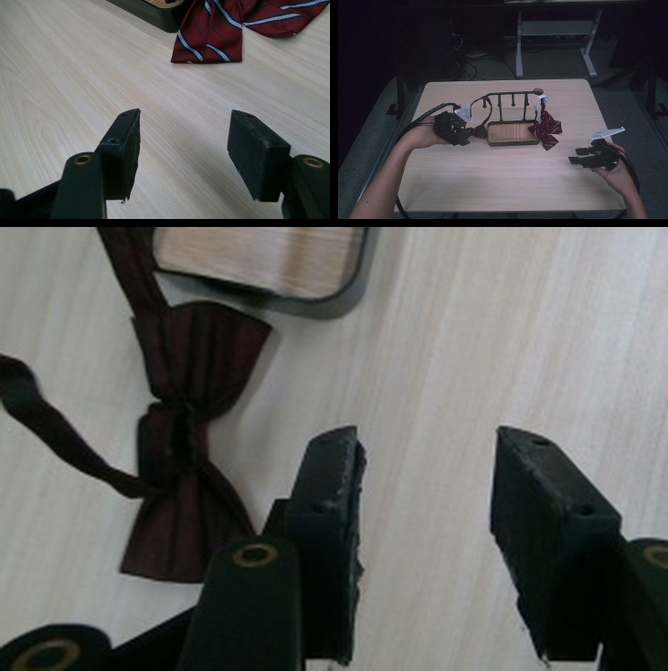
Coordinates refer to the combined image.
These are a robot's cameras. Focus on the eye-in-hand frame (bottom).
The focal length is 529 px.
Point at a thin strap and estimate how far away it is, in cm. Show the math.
Position in the image: (12, 390)
Opposite edges: (5, 410), (31, 369)
Size in pixels = √((31 − 5)² + (410 − 369)²) = 49 px
Physical size ≈ 1.3 cm
Depth = focal length × physical size ÷ size in pixels = 529 × 1.3 ÷ 49 = 14.0 cm
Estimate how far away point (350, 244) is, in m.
0.228
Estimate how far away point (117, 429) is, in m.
0.241
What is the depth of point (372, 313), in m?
0.236
